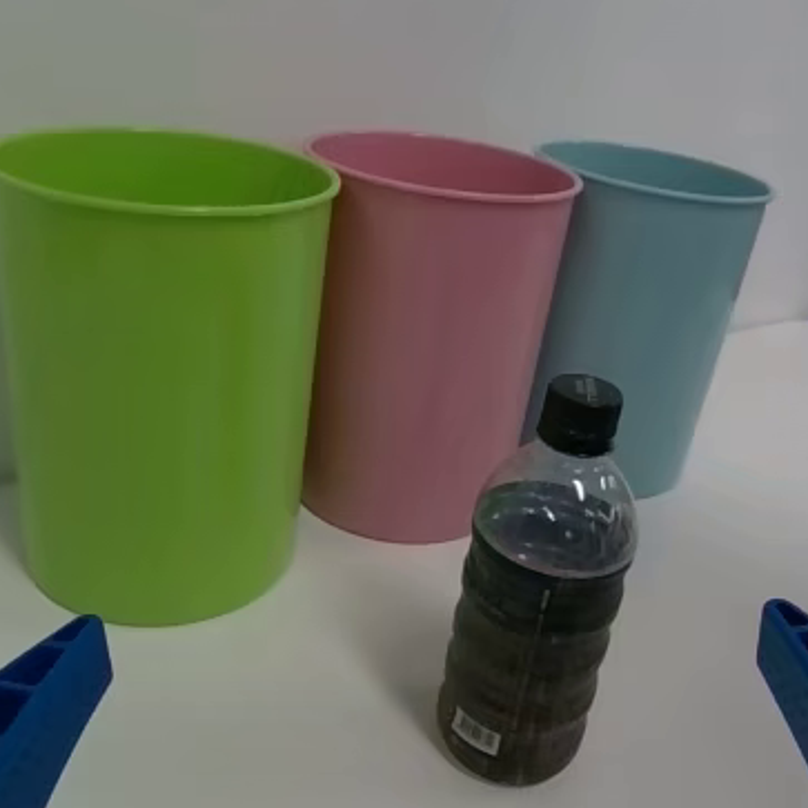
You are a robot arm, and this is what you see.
**Question:** How long is the lime green bin near <154, 363>, as best you can tell?
Options: 69 cm | 43 cm | 27 cm
**Answer:** 27 cm

**Question:** Please work out how wide the lime green bin near <154, 363> is.
Options: 10 cm | 15 cm | 21 cm
**Answer:** 15 cm

**Question:** The pink bin near <437, 326> or the light blue bin near <655, 303>, farther from camera?
Options: the pink bin | the light blue bin
**Answer:** the light blue bin

**Question:** Based on this photo, what's the distance between the pink bin near <437, 326> and the lime green bin near <154, 363>?
Options: 5 cm | 9 cm | 16 cm
**Answer:** 16 cm

